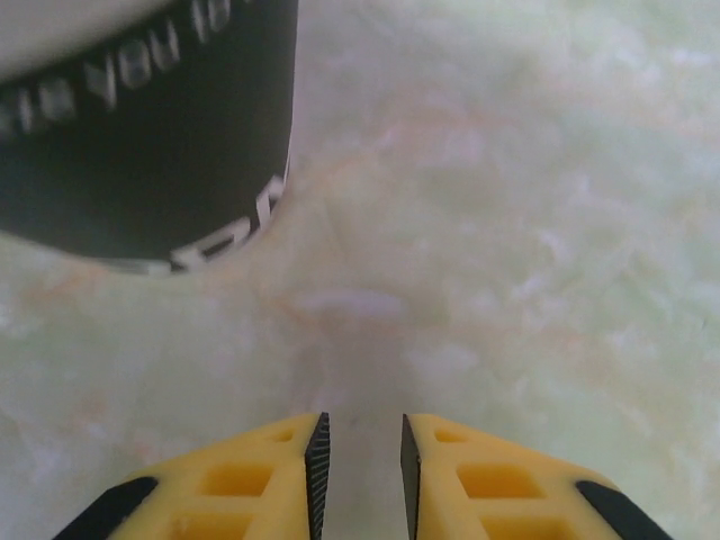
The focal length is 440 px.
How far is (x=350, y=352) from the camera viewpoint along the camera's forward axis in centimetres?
12.2

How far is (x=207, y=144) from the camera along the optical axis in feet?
0.209

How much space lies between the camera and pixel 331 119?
140 mm

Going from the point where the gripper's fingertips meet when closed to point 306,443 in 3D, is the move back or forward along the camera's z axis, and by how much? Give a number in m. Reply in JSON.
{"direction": "back", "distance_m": 0.020}

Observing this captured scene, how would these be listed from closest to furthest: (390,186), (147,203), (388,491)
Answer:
1. (147,203)
2. (388,491)
3. (390,186)

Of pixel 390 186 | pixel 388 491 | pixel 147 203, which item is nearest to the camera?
pixel 147 203

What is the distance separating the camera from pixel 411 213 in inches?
5.27

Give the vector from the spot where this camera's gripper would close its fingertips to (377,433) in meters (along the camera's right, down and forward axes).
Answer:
(0.004, 0.014, 0.021)

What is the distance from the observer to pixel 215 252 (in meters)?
0.106

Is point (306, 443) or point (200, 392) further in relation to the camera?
point (200, 392)

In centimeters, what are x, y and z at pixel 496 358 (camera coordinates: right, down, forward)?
(3.8, 2.5, 12.4)

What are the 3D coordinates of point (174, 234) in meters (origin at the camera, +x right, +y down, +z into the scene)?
(-0.035, -0.007, 0.084)

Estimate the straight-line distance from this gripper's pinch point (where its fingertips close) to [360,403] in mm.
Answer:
24

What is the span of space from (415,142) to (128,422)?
0.114 m

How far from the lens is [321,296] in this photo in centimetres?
12.5

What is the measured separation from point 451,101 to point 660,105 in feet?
0.244

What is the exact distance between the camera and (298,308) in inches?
4.86

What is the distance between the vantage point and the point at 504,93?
0.148 metres

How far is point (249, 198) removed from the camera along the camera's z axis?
0.093 meters

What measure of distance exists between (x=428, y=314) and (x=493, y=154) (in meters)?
0.057

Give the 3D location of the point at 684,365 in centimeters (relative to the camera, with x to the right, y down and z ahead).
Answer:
(9.5, 2.8, 12.8)

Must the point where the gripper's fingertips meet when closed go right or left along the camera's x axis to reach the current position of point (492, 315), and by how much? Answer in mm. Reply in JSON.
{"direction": "right", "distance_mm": 37}

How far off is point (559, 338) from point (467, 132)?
0.070 meters

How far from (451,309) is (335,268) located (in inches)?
1.39

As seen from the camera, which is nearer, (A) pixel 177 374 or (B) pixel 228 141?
(B) pixel 228 141

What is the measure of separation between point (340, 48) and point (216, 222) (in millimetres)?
89

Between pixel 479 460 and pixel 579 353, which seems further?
pixel 579 353
